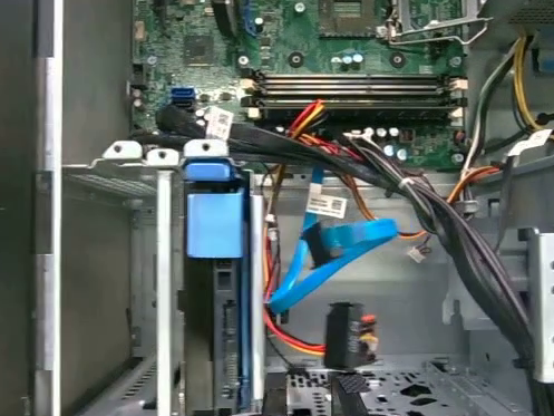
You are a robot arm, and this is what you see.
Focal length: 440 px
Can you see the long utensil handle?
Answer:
no
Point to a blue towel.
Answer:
no blue towel in this image
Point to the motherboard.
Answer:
(320,17)
